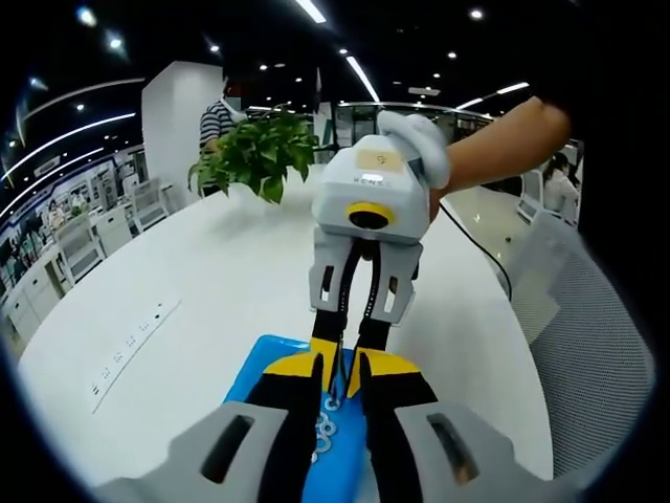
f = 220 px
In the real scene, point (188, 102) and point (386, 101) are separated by 4749 mm, point to point.
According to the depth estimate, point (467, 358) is 219 mm from the camera.
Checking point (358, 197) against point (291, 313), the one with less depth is point (358, 197).
